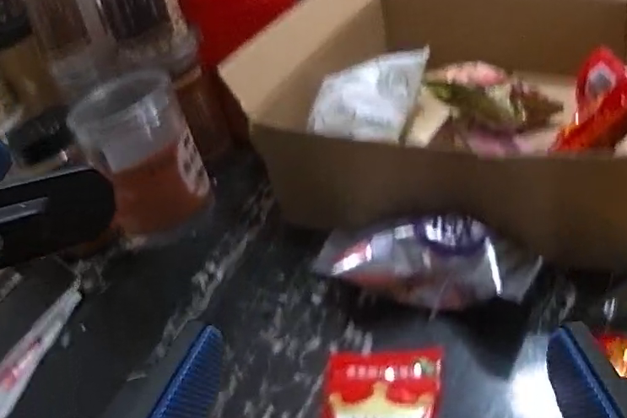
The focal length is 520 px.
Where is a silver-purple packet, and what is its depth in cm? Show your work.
Position in the image: (420, 256)
Opposite edges: (313, 263), (542, 263)
Size in pixels = 542 - 313 = 229 px
True size ≈ 12.4 cm
Depth = focal length × true size / size in pixels = 520 × 12.4 / 229 = 28.2 cm
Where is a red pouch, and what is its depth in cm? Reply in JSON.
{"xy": [602, 106], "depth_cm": 28.8}
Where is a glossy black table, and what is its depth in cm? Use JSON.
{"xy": [243, 308], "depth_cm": 30.9}
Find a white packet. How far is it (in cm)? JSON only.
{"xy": [368, 98], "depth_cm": 32.3}
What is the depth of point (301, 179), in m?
0.324
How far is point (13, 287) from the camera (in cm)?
33.7
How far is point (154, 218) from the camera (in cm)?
35.0
